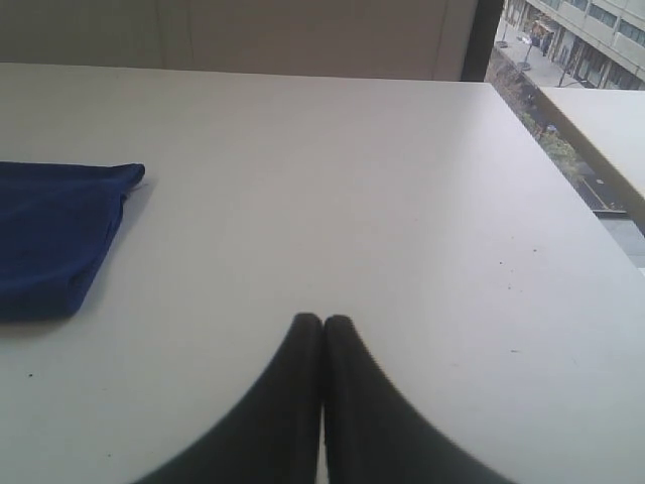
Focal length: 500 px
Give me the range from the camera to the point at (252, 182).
approx. 46.7 centimeters

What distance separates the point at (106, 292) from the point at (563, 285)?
approx. 32.9 centimeters

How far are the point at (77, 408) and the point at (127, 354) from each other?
approx. 4.0 centimeters

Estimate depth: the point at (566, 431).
approx. 27.6 centimeters

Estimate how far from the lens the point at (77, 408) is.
approx. 27.4 centimeters

